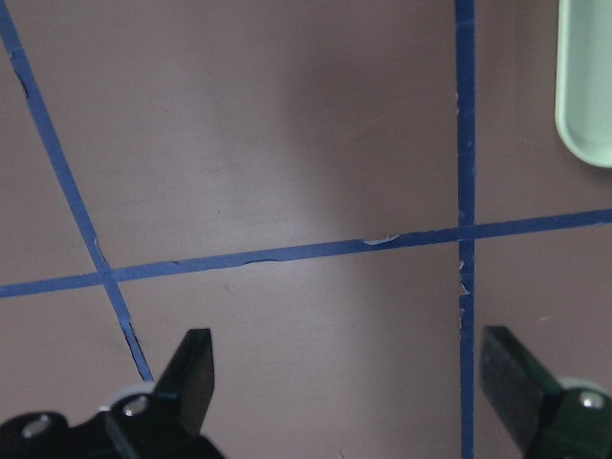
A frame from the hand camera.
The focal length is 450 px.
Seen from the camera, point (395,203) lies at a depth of 27.1 cm.
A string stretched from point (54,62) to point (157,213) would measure 10.0 cm.
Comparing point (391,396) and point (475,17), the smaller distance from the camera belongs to point (475,17).
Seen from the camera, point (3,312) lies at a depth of 32.0 cm.
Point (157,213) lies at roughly 28.1 cm from the camera.
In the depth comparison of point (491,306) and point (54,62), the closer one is point (54,62).
